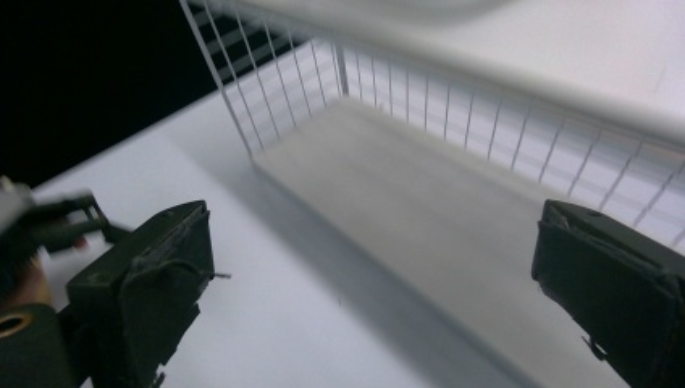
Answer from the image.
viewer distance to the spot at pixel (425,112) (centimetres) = 40
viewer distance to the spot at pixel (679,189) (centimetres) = 31
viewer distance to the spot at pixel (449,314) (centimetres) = 25
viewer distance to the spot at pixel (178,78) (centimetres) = 62
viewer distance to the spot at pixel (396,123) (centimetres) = 40
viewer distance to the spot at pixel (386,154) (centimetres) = 37
